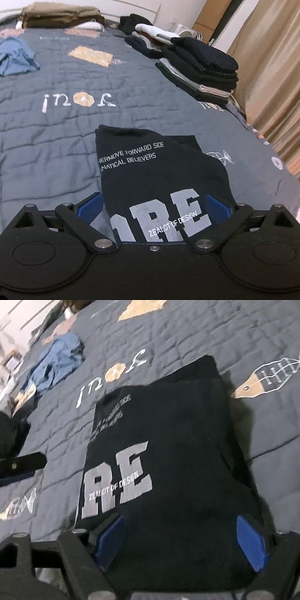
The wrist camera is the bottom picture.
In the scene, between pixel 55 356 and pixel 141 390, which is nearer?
pixel 141 390

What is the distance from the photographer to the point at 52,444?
0.595 metres

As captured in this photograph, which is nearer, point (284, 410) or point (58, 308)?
point (284, 410)

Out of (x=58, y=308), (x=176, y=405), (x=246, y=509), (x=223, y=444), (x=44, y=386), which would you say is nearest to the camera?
(x=246, y=509)

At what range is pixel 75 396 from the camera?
66.6cm

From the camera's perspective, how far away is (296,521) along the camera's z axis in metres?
0.223

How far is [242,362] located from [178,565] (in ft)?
1.030

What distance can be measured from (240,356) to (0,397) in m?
1.170

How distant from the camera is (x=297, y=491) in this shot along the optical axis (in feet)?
0.777

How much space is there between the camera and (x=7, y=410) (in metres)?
0.862

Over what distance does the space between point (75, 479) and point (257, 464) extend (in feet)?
1.030

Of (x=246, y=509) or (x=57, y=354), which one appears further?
(x=57, y=354)

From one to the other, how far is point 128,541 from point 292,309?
470 millimetres

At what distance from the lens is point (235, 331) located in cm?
45.0

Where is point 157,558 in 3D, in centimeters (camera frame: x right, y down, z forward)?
(0.6, 11.1, 25.9)

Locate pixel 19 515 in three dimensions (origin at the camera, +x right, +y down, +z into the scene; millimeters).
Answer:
(-279, 135, 513)

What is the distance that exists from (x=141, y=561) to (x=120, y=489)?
3.82 inches

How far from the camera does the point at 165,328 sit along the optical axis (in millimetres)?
621

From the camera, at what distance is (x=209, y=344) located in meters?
0.474

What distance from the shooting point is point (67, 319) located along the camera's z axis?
140.2 cm

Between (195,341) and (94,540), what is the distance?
498 mm

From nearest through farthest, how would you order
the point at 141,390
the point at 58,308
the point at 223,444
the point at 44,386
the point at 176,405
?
the point at 223,444
the point at 176,405
the point at 141,390
the point at 44,386
the point at 58,308

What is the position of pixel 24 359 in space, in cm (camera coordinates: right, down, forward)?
(-79.3, -55.3, 148.0)
